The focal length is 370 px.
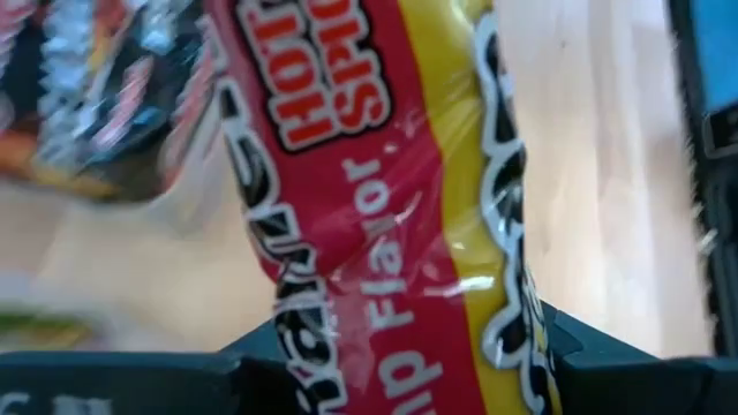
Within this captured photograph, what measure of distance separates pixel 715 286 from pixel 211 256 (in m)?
0.398

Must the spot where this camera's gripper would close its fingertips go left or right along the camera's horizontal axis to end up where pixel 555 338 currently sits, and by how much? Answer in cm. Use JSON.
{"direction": "right", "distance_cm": 2.1}

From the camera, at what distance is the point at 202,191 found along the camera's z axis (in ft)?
0.822

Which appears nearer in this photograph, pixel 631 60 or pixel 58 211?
pixel 58 211

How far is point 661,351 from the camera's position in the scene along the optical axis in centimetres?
28.4

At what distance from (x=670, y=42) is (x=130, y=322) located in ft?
1.785

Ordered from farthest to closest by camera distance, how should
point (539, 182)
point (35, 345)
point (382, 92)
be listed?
1. point (539, 182)
2. point (35, 345)
3. point (382, 92)

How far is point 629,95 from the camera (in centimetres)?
35.3

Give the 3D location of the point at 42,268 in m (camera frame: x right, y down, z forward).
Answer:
(-0.196, 0.034, 0.220)

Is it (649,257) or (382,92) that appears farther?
(649,257)

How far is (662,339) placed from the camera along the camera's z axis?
11.30 inches

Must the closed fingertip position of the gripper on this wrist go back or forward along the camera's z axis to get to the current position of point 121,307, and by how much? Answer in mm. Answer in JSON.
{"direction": "forward", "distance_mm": 113}

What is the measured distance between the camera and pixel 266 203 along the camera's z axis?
2.15 inches

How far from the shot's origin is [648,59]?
0.373m

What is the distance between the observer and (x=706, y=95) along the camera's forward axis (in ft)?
1.171

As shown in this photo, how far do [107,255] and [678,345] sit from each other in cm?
41.5

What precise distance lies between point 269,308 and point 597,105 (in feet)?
1.093

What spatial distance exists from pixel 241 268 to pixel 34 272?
118 mm

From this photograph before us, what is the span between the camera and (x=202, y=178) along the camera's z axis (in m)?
0.253

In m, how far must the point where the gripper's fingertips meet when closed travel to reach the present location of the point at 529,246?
0.209

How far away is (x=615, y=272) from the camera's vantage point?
0.969 ft

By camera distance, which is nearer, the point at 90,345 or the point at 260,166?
the point at 260,166

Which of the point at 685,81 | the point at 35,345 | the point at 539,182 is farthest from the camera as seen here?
the point at 685,81

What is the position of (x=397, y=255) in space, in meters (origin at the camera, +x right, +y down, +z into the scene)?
(0.004, 0.006, 0.054)

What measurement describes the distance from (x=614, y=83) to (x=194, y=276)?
15.69 inches

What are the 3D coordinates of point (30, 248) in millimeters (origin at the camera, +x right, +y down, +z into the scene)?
(-205, 23, 222)

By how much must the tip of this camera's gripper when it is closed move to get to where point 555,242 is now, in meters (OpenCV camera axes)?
(0.134, 0.006, 0.183)
